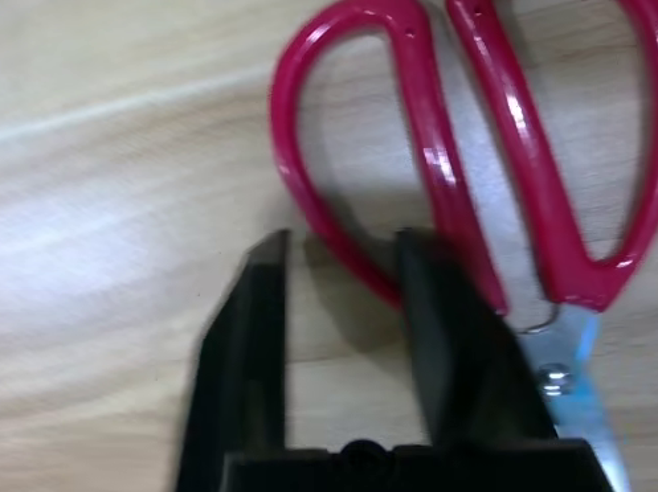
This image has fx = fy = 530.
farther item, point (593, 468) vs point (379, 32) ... Point (379, 32).
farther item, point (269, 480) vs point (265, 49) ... Point (265, 49).
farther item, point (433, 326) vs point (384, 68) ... Point (384, 68).
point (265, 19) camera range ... 140 mm.
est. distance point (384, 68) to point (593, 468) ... 105 mm.
